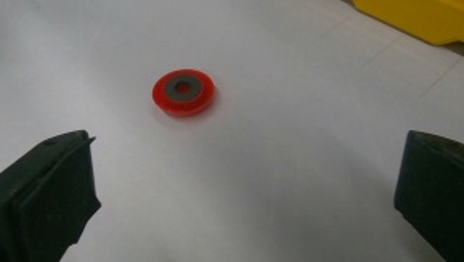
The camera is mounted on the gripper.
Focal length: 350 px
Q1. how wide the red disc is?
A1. 0.029m.

